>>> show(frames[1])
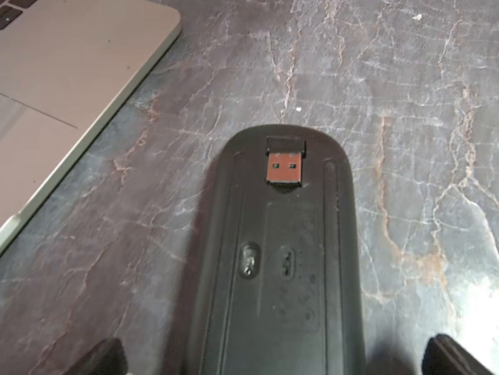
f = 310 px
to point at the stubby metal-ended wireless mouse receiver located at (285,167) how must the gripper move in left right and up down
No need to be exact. right by 0 cm / up by 4 cm
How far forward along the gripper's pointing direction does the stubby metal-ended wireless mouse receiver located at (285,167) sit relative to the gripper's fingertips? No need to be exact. 4 cm
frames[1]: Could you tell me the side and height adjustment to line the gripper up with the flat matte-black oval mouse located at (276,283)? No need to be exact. right by 0 cm / up by 2 cm
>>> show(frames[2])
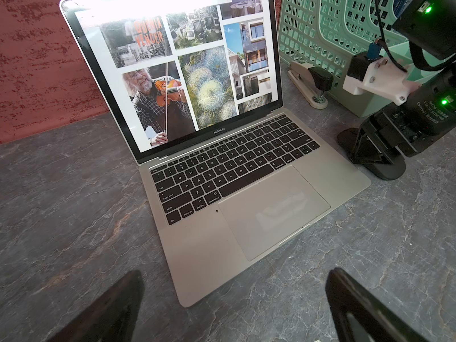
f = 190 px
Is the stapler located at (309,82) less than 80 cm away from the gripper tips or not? yes
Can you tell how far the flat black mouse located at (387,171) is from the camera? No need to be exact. 30 cm
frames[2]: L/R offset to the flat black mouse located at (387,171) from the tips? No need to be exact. right by 24 cm
